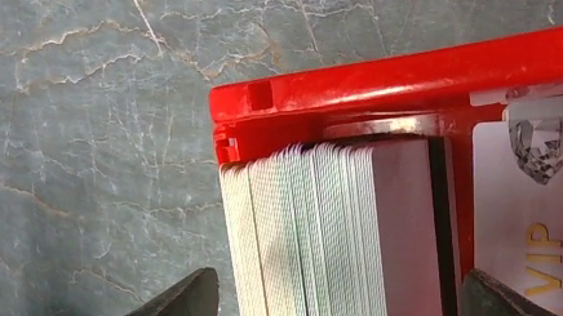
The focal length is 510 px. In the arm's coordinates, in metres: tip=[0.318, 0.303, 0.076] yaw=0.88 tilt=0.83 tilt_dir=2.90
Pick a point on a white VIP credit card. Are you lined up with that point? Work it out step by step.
White VIP credit card: at (559, 182)
Where the gripper would land if it went straight down: (346, 273)
Offset right in the image ≈ 0.058 m
Offset up in the image ≈ 0.026 m
Image right, in the arm's axes = (cos(yaw), sin(yaw)) = (cos(0.88), sin(0.88)) = (0.637, 0.771)
Image up, in the arm's axes = (-sin(yaw), cos(yaw)) = (-0.771, 0.637)
Move = offset right · image right + offset up · image up = 0.058 · (0.637, 0.771) + 0.026 · (-0.771, 0.637) = (0.017, 0.061) m
Goal = tip + move = (0.318, 0.303) + (0.017, 0.061) = (0.335, 0.364) m
Length of the move = √(0.017² + 0.061²) = 0.063 m
Lined up (within 0.02 m)? 0.063 ≥ 0.02, so no
